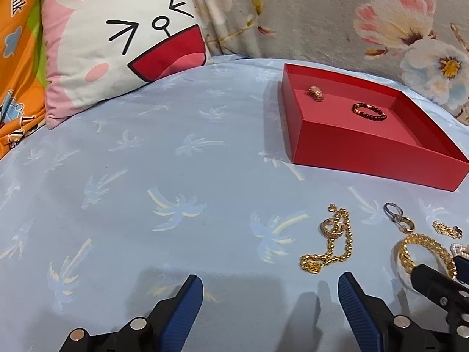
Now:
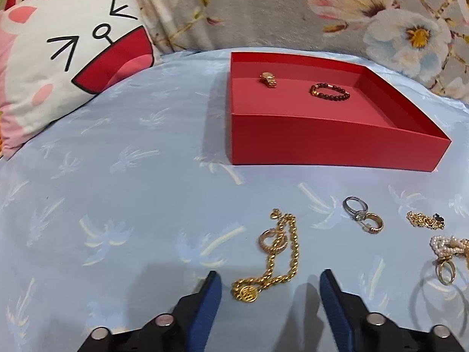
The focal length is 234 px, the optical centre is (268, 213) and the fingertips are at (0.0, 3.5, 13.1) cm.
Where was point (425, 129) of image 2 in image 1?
[450, 153]
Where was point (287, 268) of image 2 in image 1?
[343, 250]
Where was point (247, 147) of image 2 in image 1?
[308, 150]
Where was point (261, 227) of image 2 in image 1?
[321, 217]
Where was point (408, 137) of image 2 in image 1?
[436, 158]
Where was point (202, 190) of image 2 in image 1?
[268, 180]
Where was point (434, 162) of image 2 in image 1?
[456, 183]
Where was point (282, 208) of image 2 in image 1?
[336, 203]
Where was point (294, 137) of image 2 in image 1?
[349, 147]
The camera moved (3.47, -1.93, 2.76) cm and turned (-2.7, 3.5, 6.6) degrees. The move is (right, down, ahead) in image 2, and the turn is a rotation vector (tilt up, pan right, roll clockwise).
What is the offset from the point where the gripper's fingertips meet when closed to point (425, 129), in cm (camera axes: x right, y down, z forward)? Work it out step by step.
Same point in image 1: (450, 153)
Lens distortion: too large to triangulate
Depth ≈ 23.5 cm
Right of the camera ≈ 20.0 cm
Down from the camera ≈ -10.7 cm
Offset = (right, down, depth) - fingertips = (20.0, -10.7, 23.5) - (0.0, 3.5, 13.1) = (20.0, -14.2, 10.4) cm
Between the fingers? no
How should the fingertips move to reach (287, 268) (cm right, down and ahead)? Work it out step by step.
Same point in image 1: (343, 250)
Lens distortion: too large to triangulate
Depth ≈ 13.7 cm
Right of the camera = (x - centre x) * depth / focal length = (287 - 268) * 13.7 / 234 = 1.1 cm
Down from the camera = (y - centre y) * depth / focal length = (268 - 213) * 13.7 / 234 = 3.2 cm
Offset = (right, down, depth) - fingertips = (1.1, 3.2, 13.7) - (0.0, 3.5, 13.1) = (1.1, -0.3, 0.6) cm
Between the fingers? maybe
